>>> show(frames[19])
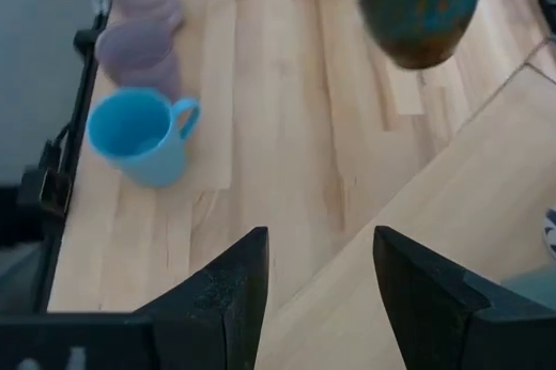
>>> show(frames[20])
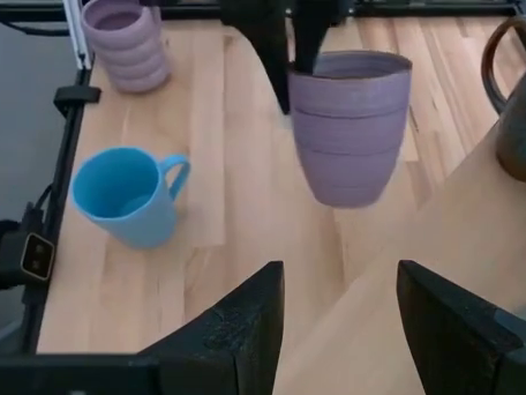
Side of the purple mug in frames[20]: right.
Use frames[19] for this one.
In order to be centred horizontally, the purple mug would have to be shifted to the right.
